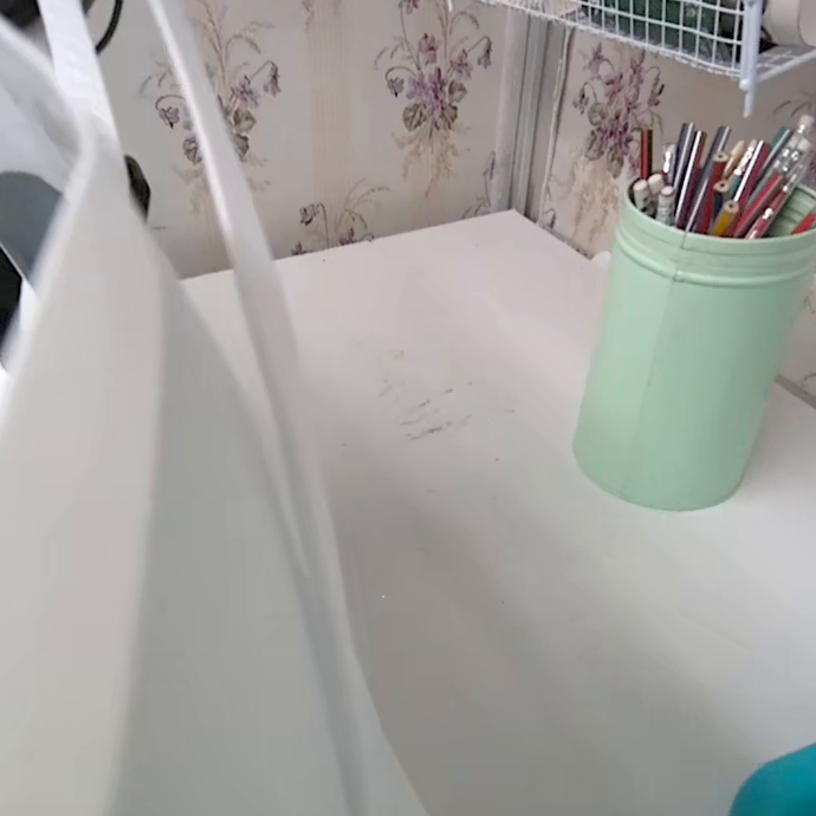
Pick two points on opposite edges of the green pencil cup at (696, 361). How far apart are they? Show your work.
Actual span ≈ 14.9 cm
Endpoints: (668, 508), (720, 237)
Apparent span = √((720 − 668)² + (508 − 237)²) = 276 px
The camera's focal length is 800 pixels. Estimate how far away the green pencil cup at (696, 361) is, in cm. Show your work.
Depth = focal length × actual span / apparent span = 800 × 14.9 / 276 = 43.2 cm
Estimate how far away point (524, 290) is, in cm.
69.3
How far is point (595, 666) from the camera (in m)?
0.395
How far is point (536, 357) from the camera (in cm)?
61.0
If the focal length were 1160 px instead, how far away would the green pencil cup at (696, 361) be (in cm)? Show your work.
Depth = focal length × actual span / apparent span = 1160 × 14.9 / 276 = 62.6 cm
